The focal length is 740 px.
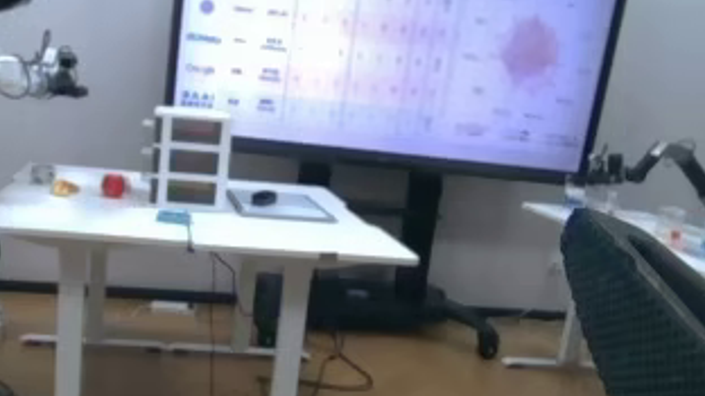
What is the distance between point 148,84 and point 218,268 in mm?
976

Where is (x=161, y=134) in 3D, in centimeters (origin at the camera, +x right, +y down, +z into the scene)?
(-57.3, -19.0, 215.7)

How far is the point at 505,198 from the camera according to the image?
3.942 meters

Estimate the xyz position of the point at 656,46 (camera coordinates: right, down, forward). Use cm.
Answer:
(141.2, -70.5, 384.4)

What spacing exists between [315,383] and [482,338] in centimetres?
89.8

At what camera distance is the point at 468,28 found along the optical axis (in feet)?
10.949

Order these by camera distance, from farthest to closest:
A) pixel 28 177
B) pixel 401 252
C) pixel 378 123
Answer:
pixel 378 123 > pixel 28 177 > pixel 401 252

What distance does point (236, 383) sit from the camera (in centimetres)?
269.6

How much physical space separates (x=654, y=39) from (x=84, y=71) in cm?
269.3

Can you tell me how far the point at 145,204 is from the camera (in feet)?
7.146

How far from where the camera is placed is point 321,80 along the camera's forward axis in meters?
3.213

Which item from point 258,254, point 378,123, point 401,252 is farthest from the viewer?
point 378,123

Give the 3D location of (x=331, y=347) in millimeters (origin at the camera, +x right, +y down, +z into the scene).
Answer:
(-102, 663, 3247)

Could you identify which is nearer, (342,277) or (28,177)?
(28,177)

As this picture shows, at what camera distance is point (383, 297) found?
3.544 m

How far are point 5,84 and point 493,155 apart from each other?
7.493 feet

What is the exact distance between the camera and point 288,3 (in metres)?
3.120

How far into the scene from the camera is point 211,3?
303.5 centimetres

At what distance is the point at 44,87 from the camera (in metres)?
1.873

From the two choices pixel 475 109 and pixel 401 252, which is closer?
pixel 401 252

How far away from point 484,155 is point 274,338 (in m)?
1.249

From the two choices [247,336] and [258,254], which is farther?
[247,336]

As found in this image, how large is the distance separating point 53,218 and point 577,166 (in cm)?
249.4
